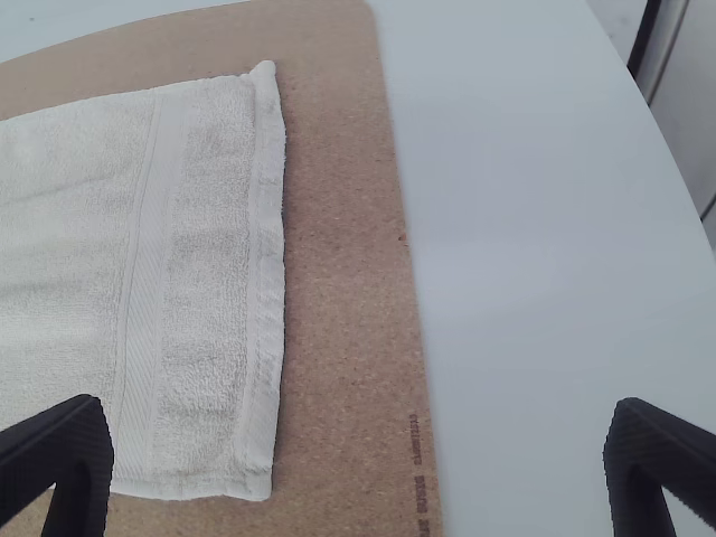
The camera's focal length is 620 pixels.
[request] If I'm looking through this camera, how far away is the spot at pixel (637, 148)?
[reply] Around 349 millimetres
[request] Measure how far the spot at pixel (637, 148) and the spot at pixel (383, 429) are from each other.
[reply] Around 236 millimetres
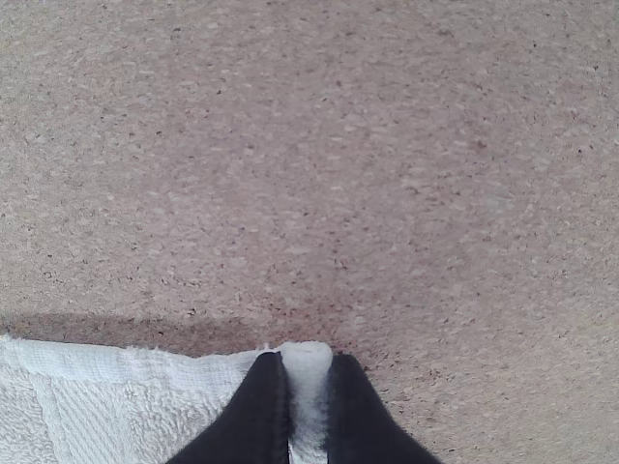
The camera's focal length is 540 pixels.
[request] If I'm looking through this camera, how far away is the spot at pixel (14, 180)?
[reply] Around 104 millimetres
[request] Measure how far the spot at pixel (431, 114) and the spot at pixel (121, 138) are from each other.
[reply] Around 62 millimetres
